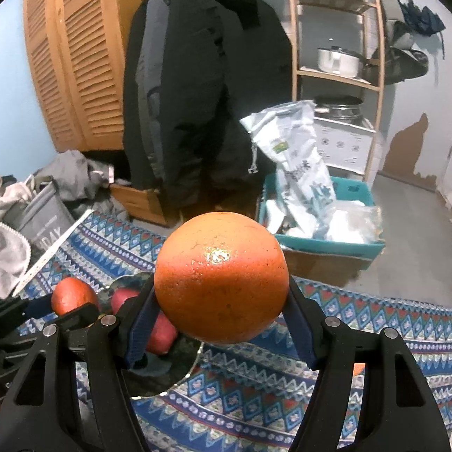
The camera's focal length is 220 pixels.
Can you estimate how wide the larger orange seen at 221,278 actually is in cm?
The span of the larger orange seen at 221,278 from edge to edge is 6 cm.

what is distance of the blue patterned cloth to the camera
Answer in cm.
Looking through the camera, the blue patterned cloth is about 25 cm away.

